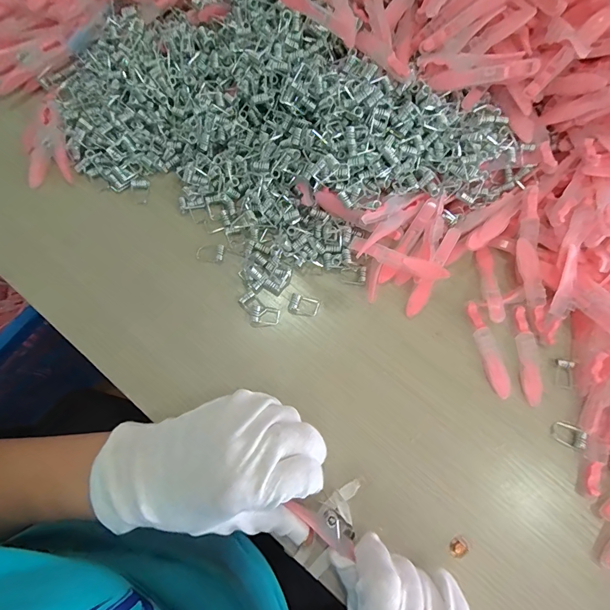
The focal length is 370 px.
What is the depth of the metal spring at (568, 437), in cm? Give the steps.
Opposite edges: (550, 427), (586, 443)
True size ≈ 2.9 cm
Apparent size = √((586 - 550)² + (443 - 427)²) = 39 px
Distance from the camera = focal length × true size / apparent size = 370 × 2.9 / 39 = 27.5 cm
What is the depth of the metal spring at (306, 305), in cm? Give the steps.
Opposite edges: (288, 301), (319, 310)
True size ≈ 2.6 cm
Apparent size = √((319 - 288)² + (310 - 301)²) = 32 px
Distance from the camera = focal length × true size / apparent size = 370 × 2.6 / 32 = 30.1 cm
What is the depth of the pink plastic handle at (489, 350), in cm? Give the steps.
Opposite edges: (470, 301), (505, 399)
True size ≈ 8.2 cm
Apparent size = √((505 - 470)² + (399 - 301)²) = 104 px
Distance from the camera = focal length × true size / apparent size = 370 × 8.2 / 104 = 29.2 cm
